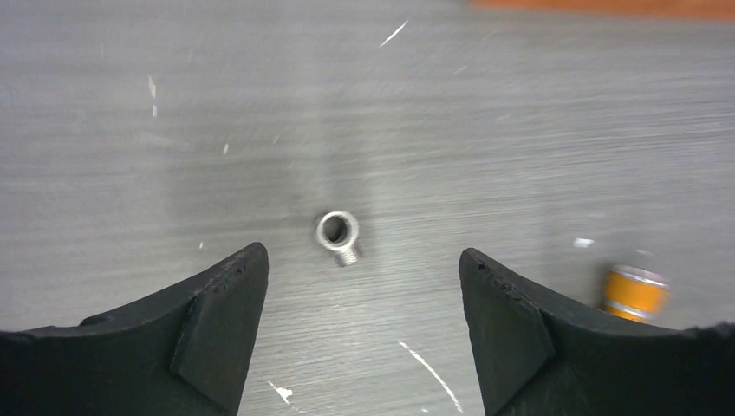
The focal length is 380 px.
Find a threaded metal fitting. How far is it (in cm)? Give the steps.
Position in the image: (338, 230)
Endpoints: (335, 211), (339, 264)
Span in the image = sqrt((339 - 335)^2 + (264 - 211)^2) = 53 px
Real span: about 4.2 cm
Depth = focal length * real span / span in the image = 380 * 4.2 / 53 = 30.1 cm
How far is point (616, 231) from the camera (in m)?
0.333
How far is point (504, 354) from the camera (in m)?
0.099
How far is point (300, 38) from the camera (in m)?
0.288
